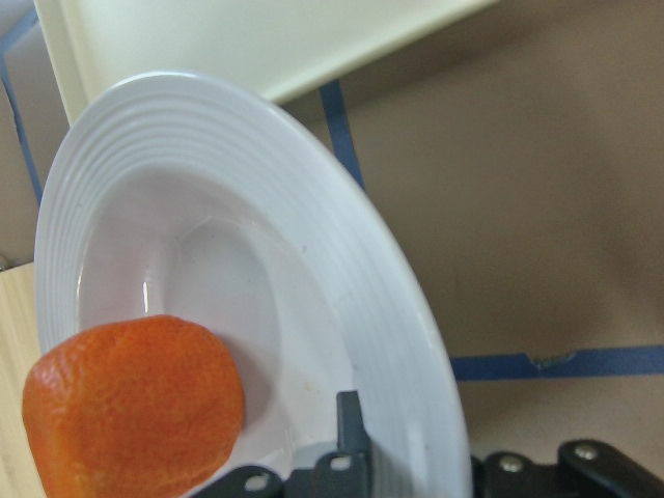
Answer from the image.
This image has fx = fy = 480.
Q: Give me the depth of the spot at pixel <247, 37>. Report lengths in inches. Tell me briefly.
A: 8.5 in.
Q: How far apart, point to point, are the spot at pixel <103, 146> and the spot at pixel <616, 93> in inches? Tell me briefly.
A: ~6.8 in
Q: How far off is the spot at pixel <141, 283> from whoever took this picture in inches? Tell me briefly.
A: 8.4 in.
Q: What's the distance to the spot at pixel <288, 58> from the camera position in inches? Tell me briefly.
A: 8.1 in.
